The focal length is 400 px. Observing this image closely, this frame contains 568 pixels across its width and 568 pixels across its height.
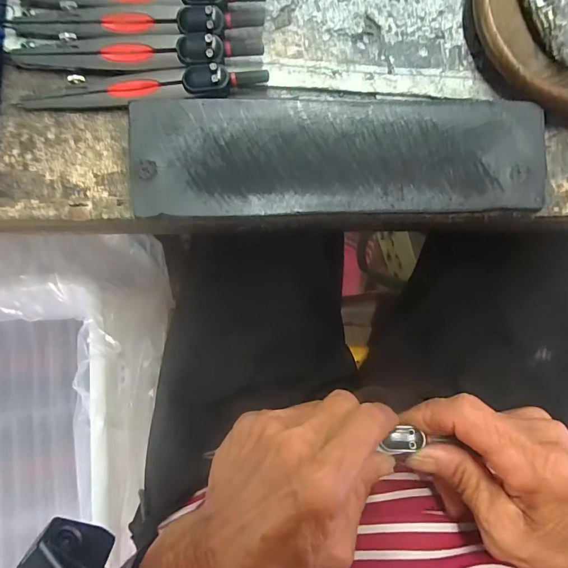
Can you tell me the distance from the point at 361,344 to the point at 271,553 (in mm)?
281

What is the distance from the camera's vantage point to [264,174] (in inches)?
7.98

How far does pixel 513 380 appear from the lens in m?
0.284

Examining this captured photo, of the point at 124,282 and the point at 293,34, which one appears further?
the point at 124,282

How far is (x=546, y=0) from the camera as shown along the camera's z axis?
208mm

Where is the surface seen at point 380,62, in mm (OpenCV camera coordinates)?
(53, -122, 220)

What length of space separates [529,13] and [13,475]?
70.2 cm

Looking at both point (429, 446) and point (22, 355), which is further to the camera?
point (22, 355)

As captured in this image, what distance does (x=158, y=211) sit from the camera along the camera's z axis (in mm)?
197

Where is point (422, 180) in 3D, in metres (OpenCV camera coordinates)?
(0.072, -0.054, 0.208)

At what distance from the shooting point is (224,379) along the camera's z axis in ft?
1.064

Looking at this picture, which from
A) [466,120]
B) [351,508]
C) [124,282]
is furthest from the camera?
[124,282]

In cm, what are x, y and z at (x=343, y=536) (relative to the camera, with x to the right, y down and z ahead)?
(2.7, 11.3, 17.8)

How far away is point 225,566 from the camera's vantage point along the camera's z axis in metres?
0.168

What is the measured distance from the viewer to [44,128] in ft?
0.681

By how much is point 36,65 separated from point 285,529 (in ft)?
0.826

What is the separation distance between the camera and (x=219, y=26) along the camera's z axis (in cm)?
20.3

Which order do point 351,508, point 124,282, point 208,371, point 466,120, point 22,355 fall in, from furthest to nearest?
1. point 22,355
2. point 124,282
3. point 208,371
4. point 466,120
5. point 351,508

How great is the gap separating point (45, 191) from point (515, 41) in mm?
262

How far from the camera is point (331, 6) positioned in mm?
219

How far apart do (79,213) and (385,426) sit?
186 millimetres

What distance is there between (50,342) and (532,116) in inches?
22.72
